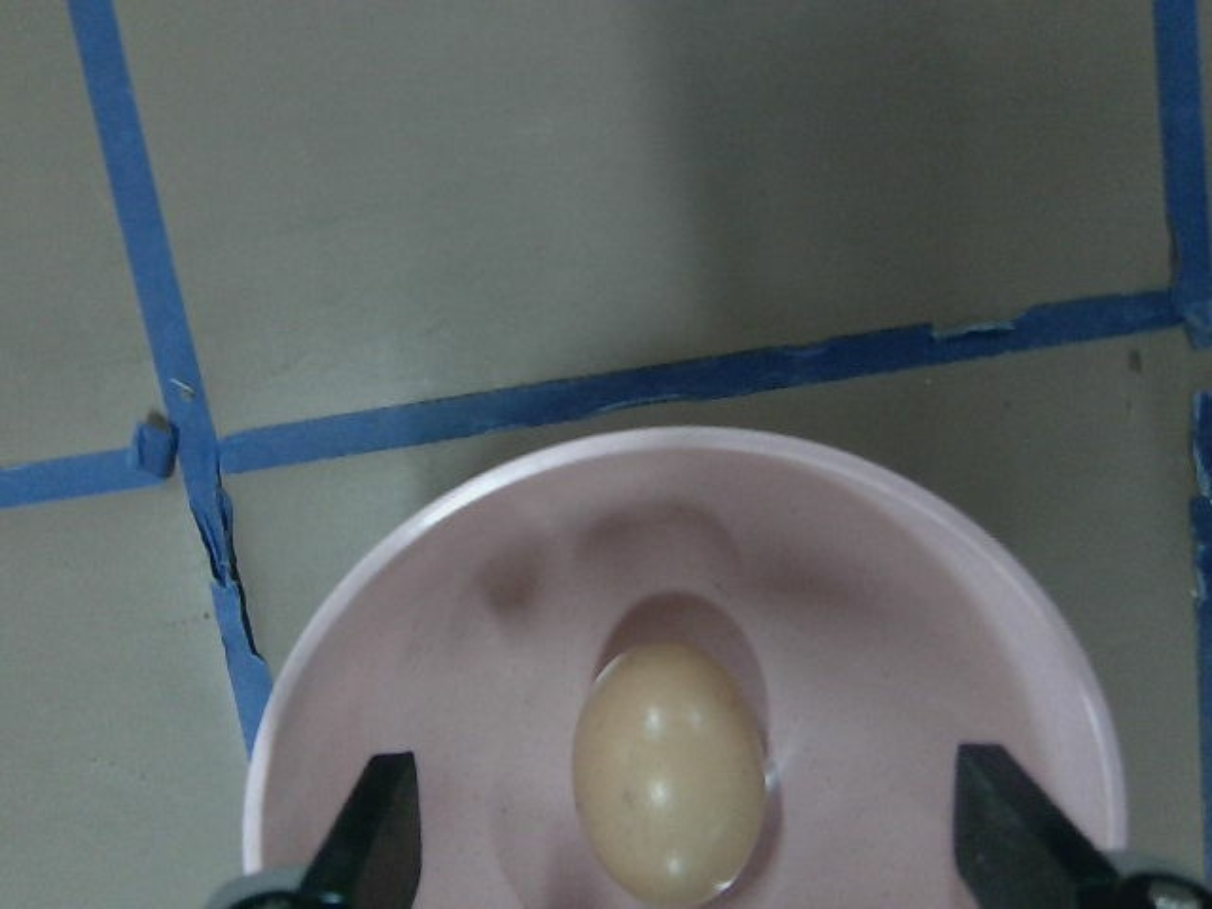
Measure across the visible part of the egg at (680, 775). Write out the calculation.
True size ≈ 4.1 cm
Endpoints: (574, 775), (766, 775)
Size in pixels = 766 - 574 = 192 px
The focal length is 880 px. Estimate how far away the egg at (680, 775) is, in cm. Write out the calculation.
Depth = focal length * true size / size in pixels = 880 * 4.1 / 192 = 18.8 cm
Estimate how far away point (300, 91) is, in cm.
19.4
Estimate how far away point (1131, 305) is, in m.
0.204
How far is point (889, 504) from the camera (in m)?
0.145
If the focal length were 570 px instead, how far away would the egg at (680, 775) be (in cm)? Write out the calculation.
Depth = focal length * true size / size in pixels = 570 * 4.1 / 192 = 12.2 cm
